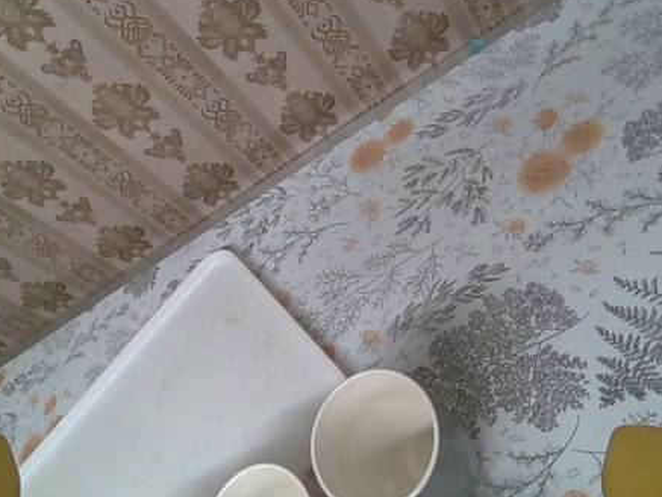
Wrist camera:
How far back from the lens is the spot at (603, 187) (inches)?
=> Approximately 17.7 in
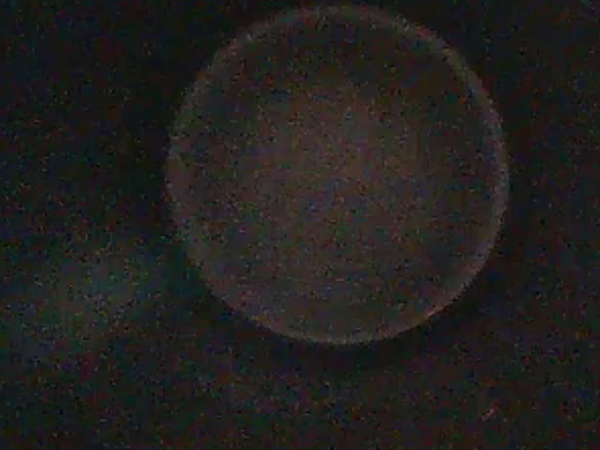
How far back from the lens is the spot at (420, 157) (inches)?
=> Approximately 4.1 in
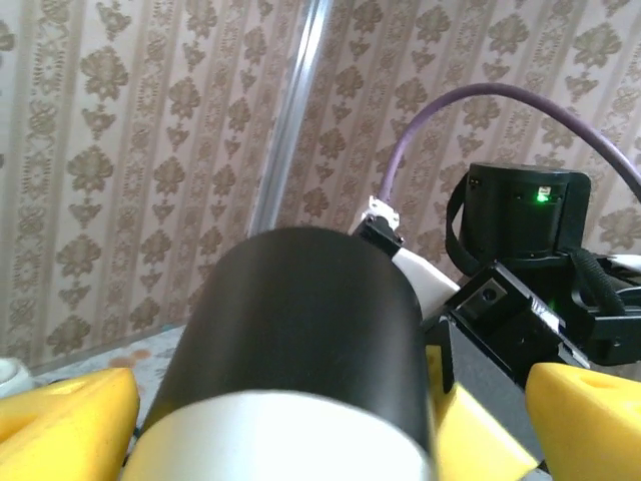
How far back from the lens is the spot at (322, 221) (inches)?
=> Approximately 35.2 in
